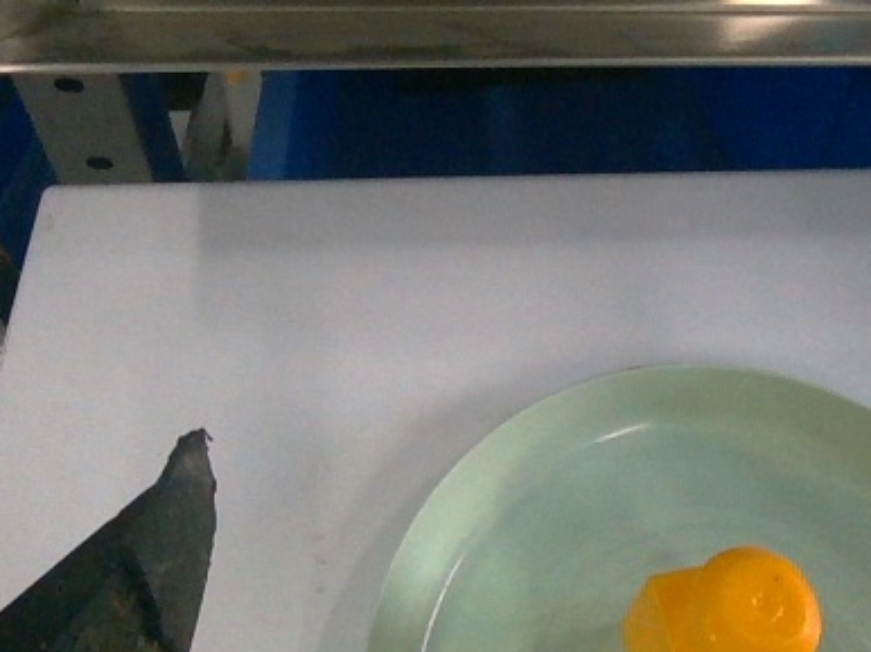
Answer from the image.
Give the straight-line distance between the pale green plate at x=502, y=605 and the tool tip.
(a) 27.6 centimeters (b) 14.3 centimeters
b
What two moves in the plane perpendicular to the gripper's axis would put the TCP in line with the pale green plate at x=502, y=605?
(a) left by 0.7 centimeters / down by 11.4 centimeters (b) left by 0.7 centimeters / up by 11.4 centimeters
a
